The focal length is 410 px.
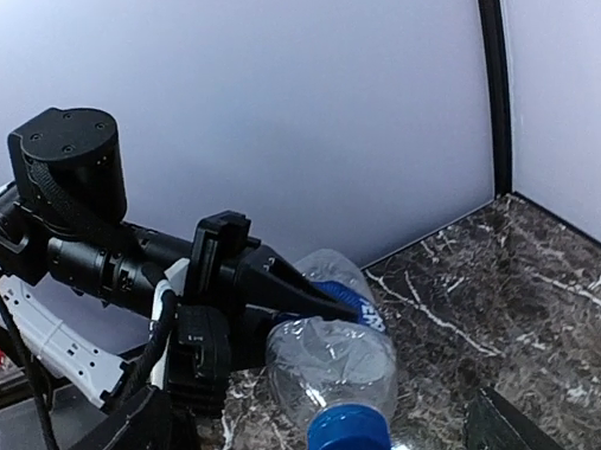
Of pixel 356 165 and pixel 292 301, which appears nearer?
pixel 292 301

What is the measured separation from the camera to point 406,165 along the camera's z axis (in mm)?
700

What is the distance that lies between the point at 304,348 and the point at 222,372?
4.8 cm

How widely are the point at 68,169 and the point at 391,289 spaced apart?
21.80 inches

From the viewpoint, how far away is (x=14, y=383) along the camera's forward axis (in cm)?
66.3

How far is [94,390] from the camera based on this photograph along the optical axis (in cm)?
40.3

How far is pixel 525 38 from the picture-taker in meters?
0.575

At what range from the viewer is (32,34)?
1.327ft

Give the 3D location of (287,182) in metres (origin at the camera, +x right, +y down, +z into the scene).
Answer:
(-0.020, -0.066, 0.635)

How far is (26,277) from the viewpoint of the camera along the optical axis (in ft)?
0.779

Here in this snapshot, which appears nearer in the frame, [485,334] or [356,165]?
[485,334]

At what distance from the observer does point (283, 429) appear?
0.494 m

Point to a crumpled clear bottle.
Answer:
[331,348]

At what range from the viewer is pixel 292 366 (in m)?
0.173

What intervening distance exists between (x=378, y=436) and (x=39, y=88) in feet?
1.797

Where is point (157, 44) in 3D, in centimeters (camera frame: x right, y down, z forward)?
(-19.0, -23.4, 47.4)

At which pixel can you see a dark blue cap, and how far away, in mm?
(349, 447), 123 mm

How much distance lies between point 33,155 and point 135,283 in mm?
94
